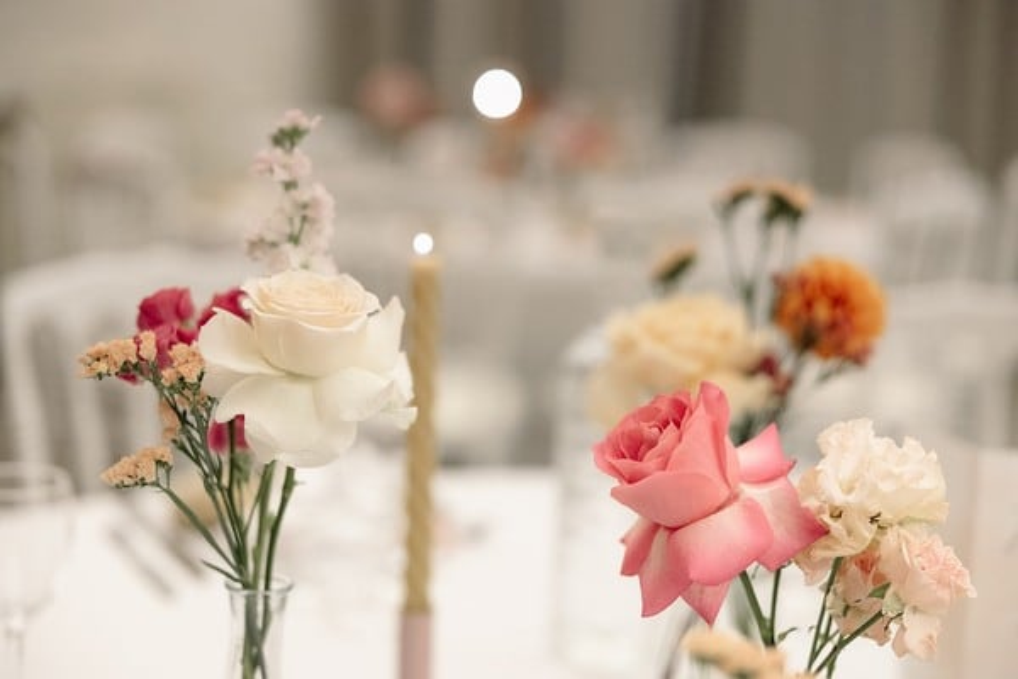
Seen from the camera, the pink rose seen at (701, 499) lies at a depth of 102.1 cm.
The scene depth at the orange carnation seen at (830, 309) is 130.8 cm.
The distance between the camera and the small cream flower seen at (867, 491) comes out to 102.2 cm.
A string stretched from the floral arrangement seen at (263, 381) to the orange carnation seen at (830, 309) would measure 38.2 cm.
